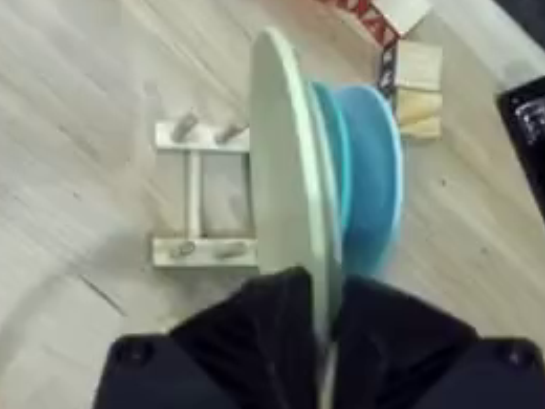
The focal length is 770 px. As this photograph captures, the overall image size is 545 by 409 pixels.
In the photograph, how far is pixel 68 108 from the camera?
454mm

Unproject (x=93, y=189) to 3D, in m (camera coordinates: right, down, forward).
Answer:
(-0.103, -0.008, 0.453)

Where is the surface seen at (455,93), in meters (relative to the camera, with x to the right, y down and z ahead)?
(0.123, -0.074, 0.510)

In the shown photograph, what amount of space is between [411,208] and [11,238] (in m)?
0.244

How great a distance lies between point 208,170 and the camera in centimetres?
46.8

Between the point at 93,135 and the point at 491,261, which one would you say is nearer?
the point at 93,135

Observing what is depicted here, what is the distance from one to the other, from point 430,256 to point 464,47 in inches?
5.66

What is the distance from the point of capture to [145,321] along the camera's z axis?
17.83 inches

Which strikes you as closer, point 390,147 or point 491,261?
point 390,147

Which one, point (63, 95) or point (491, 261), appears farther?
point (491, 261)

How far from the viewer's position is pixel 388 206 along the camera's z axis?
0.372m

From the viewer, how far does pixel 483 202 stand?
508 millimetres

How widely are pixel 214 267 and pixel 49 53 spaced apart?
6.15 inches

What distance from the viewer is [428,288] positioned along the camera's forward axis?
0.494 meters

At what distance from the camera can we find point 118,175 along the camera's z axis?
17.99 inches

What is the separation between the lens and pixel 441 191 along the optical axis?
502 millimetres

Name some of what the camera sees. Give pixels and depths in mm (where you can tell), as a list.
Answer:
- pale cream-yellow plate (290,145)
- turquoise plate (336,145)
- dish rack (204,198): 466 mm

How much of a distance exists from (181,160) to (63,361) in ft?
0.443
